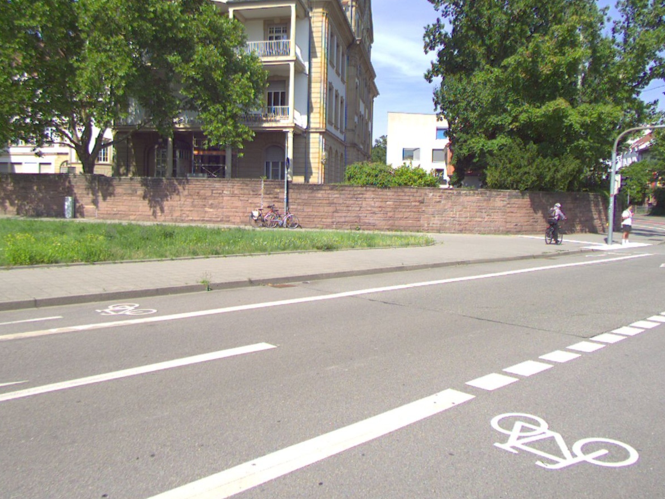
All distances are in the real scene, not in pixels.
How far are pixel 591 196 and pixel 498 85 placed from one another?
8834 mm

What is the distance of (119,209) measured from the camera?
93.2 feet

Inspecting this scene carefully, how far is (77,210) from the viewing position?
94.9 feet

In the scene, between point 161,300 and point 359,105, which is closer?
point 161,300

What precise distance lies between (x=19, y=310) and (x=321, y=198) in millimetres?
20773

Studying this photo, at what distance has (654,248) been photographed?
2422 cm

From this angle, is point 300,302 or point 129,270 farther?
point 129,270

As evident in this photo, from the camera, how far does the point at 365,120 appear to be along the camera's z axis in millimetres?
59862

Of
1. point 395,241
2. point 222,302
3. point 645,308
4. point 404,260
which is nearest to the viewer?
point 222,302

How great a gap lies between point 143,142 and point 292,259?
32.0 m

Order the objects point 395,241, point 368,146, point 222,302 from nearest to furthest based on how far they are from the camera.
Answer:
1. point 222,302
2. point 395,241
3. point 368,146

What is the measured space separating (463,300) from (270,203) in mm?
18758

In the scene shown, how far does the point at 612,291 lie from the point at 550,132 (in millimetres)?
21801

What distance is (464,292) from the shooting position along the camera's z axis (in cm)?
1052

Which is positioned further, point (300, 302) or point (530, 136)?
point (530, 136)

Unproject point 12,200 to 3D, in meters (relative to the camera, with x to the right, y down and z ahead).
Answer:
(-18.12, -2.62, 29.80)

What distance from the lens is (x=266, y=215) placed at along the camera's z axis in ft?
88.4

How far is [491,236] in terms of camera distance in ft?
89.2

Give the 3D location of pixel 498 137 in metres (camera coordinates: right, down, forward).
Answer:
(9.23, -6.05, 32.07)

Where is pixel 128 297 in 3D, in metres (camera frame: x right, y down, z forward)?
(-3.33, 0.75, 8.86)

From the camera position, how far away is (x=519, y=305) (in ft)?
30.6

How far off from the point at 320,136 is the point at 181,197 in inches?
571

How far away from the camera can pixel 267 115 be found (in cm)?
3704
